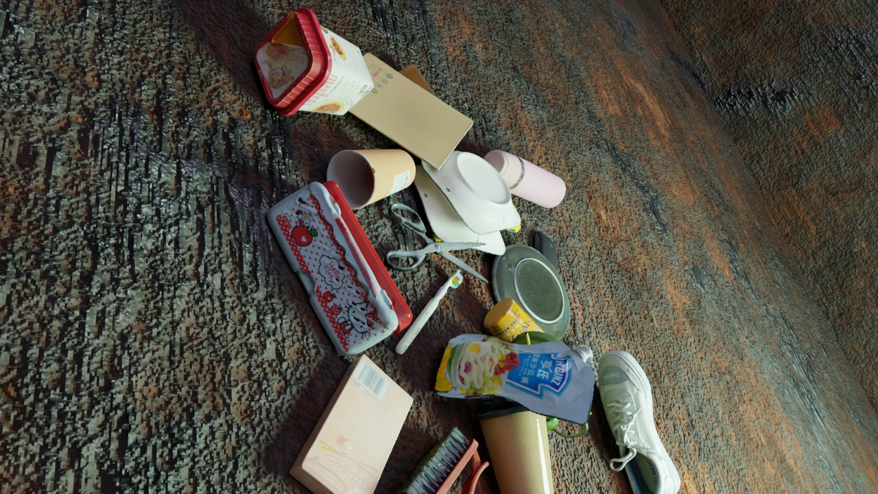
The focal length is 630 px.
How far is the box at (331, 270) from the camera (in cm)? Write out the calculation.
Edges: (294, 192), (379, 342)
True size across the line of sight: about 20.4 cm
Size in pixels = sqrt((379 - 294)^2 + (342 - 192)^2) = 172 px
Distance from the camera = focal length * true size / size in pixels = 630 * 20.4 / 172 = 74.7 cm
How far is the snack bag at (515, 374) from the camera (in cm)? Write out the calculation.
Edges: (442, 356), (594, 387)
True size across the line of sight: about 19.2 cm
Size in pixels = sqrt((594 - 442)^2 + (387 - 356)^2) = 155 px
Distance from the camera = focal length * true size / size in pixels = 630 * 19.2 / 155 = 78.0 cm
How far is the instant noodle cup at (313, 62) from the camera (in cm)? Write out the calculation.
Edges: (270, 32), (349, 111)
True size across the line of sight: about 15.2 cm
Size in pixels = sqrt((349 - 270)^2 + (111 - 32)^2) = 112 px
Distance from the camera = focal length * true size / size in pixels = 630 * 15.2 / 112 = 85.5 cm
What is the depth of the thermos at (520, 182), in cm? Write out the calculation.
Edges: (483, 157), (563, 199)
True size across the line of sight: about 16.4 cm
Size in pixels = sqrt((563 - 483)^2 + (199 - 157)^2) = 90 px
Distance from the camera = focal length * true size / size in pixels = 630 * 16.4 / 90 = 114.8 cm
